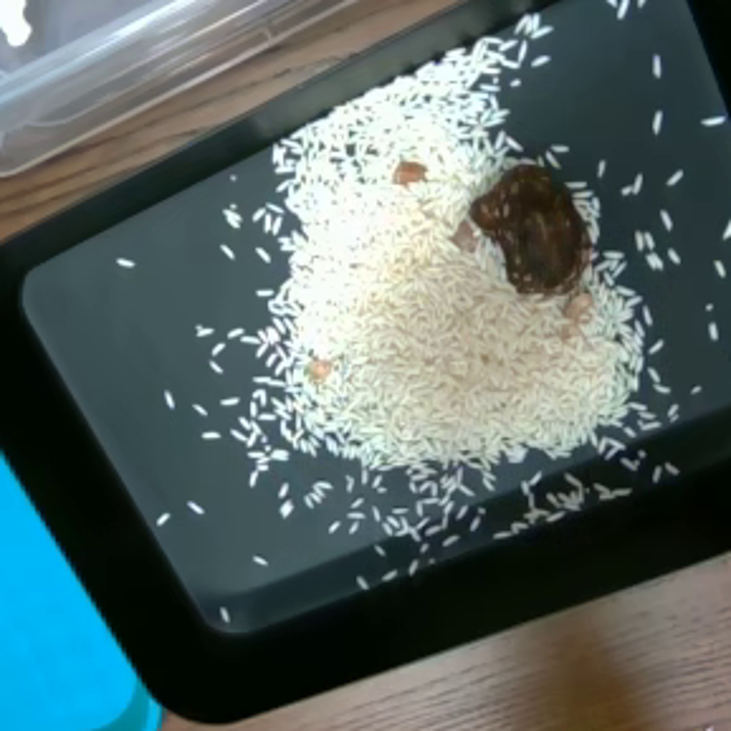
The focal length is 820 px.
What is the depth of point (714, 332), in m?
0.28
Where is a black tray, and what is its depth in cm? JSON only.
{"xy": [244, 633], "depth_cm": 33.0}
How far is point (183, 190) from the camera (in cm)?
28.2
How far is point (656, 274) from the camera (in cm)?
27.5
